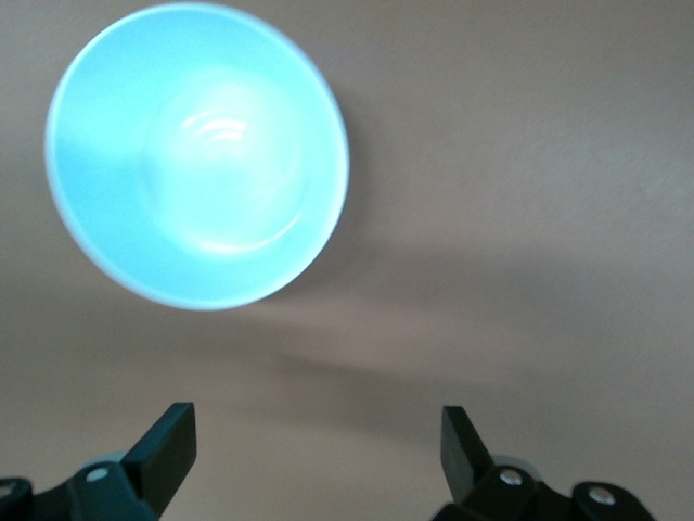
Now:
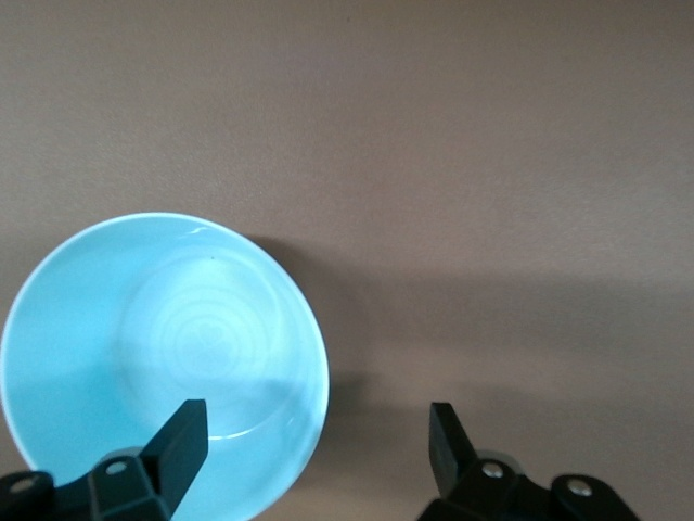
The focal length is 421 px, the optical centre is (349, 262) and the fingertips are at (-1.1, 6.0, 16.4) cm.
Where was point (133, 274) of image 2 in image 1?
[171, 82]
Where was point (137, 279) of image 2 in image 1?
[173, 88]
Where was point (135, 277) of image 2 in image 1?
[171, 85]
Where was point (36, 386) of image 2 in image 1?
[78, 154]
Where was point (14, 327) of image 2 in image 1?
[68, 88]
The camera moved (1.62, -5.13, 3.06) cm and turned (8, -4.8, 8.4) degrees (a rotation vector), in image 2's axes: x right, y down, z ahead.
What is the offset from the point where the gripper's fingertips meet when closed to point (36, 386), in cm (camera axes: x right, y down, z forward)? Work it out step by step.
Same point in image 1: (78, 154)
Lens distortion: small
With the camera's turn undone = (78, 154) rotated by (-8, 4.8, -8.4) degrees = (122, 254)
Disparity in y = 254 - 386 = -132 px
Pixels from centre = 254 - 262 = -8 px
Depth = (focal length * move down - pixels from centre * move ahead) / disparity = (421 * (-5.13) - (-8) * 3.06) / (-132) = (-2159.73 - (-24.48)) / (-132) = -2135.25 / (-132) = 16.2 cm
Right of the camera: about -12.2 cm
Down from the camera: about 4.9 cm
From the fingertips = (right, down, depth) - fingertips = (-12.2, 4.9, 16.2) - (-1.1, 6.0, 16.4) = (-11.1, -1.1, -0.2) cm
If I closed now, would that point be between the fingertips? no
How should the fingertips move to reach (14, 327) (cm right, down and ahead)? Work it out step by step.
Same point in image 1: (68, 88)
Lens distortion: small
With the camera's turn undone = (68, 88) rotated by (-8, 4.8, -8.4) degrees = (110, 196)
Disparity in y = 196 - 327 = -131 px
Pixels from centre = 196 - 262 = -66 px
Depth = (focal length * move down - pixels from centre * move ahead) / disparity = (421 * (-5.13) - (-66) * 3.06) / (-131) = (-2159.73 - (-201.96)) / (-131) = -1957.77 / (-131) = 14.9 cm
Right of the camera: about -12.0 cm
Down from the camera: about 2.3 cm
From the fingertips = (right, down, depth) - fingertips = (-12.0, 2.3, 14.9) - (-1.1, 6.0, 16.4) = (-10.9, -3.7, -1.5) cm
If I closed now, would that point be between the fingertips? no
